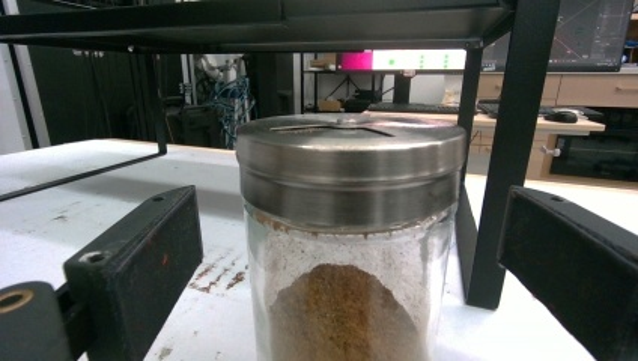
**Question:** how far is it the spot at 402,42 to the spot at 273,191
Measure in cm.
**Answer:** 26.0 cm or so.

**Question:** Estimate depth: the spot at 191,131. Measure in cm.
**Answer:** Estimated at 186.9 cm.

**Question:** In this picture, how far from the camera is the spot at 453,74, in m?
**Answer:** The depth is 1.401 m.

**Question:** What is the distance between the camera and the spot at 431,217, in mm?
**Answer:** The spot at 431,217 sits about 64 mm away.

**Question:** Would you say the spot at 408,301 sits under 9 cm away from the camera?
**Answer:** Yes

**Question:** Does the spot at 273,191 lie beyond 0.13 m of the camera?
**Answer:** No

